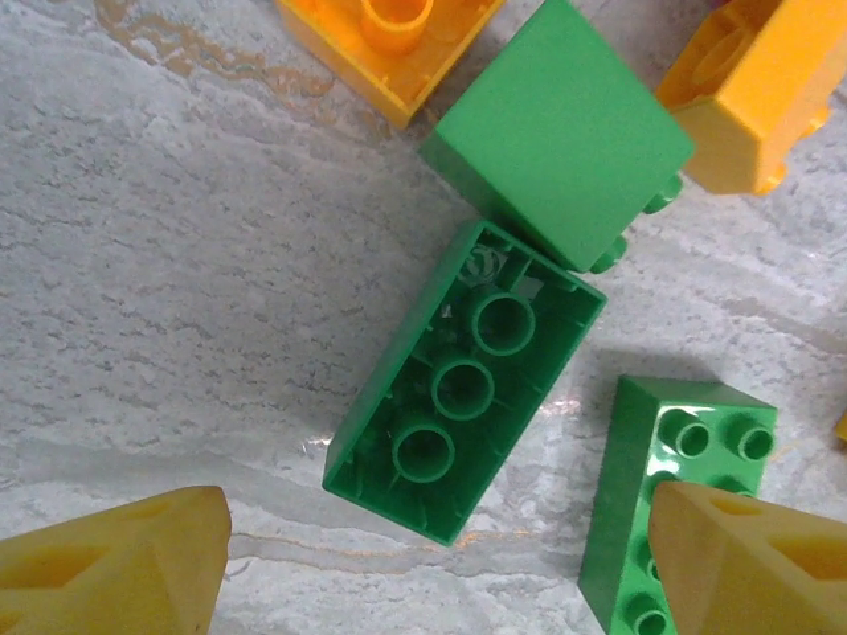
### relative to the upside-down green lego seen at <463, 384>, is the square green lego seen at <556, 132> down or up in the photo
Up.

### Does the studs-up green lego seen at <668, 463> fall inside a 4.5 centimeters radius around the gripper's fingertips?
No.

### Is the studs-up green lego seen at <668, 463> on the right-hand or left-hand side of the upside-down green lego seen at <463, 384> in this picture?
Right.

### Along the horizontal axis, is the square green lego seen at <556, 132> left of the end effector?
No.

